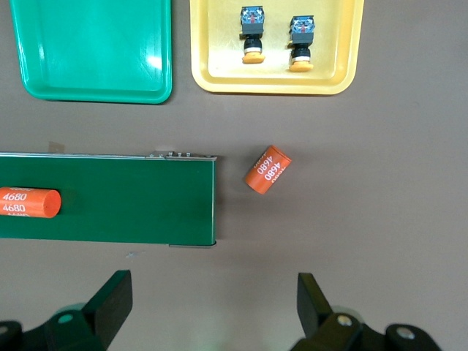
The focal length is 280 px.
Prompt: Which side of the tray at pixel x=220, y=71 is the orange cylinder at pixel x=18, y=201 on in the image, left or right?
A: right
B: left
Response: B: left

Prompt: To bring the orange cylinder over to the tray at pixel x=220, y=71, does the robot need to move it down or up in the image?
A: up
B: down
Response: A: up

